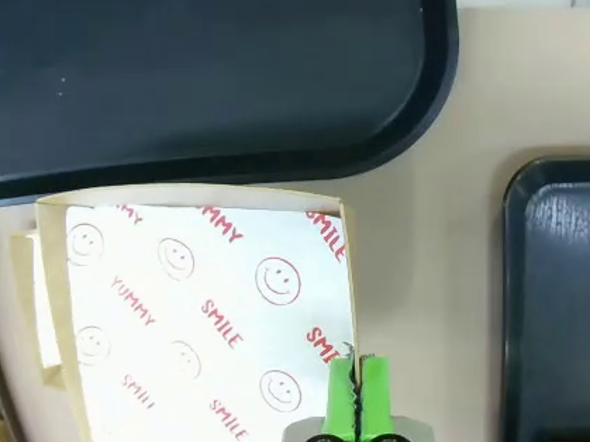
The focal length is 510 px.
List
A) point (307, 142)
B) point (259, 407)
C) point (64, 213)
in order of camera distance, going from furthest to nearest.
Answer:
point (307, 142) → point (64, 213) → point (259, 407)

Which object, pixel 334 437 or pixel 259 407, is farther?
pixel 259 407

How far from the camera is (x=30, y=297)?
0.443 metres

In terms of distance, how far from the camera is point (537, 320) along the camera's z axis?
12.81 inches

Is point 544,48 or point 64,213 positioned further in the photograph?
point 544,48

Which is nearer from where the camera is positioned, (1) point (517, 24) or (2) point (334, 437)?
(2) point (334, 437)

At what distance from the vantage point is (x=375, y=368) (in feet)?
0.448

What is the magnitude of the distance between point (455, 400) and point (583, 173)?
0.192 m

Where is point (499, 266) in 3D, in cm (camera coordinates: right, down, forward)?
(14.0, 3.1, 33.2)

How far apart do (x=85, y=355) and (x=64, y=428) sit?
0.339 meters

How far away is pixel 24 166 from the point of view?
287 millimetres

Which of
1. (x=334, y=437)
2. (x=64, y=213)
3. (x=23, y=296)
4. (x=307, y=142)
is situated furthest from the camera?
(x=23, y=296)

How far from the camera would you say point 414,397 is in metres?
0.366

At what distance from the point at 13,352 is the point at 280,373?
41.8cm

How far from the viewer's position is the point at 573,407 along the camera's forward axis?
32.8 centimetres

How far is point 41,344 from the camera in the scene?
1.473 ft

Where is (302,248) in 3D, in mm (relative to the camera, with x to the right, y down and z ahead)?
(2, 9, 168)

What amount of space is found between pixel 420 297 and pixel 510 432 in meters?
0.127

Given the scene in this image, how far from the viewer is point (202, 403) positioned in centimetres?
18.9

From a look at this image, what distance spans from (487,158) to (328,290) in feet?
0.668

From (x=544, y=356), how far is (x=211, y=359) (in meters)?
0.258

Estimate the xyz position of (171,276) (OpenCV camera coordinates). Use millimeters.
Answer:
(-46, 20, 186)

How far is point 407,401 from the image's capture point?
1.206 feet
